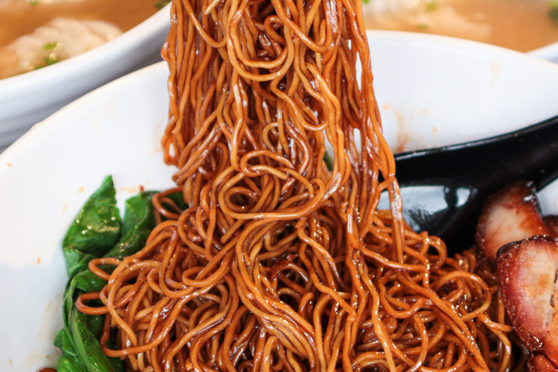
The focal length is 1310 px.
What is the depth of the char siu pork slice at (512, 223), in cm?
38.0
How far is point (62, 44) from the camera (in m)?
0.459
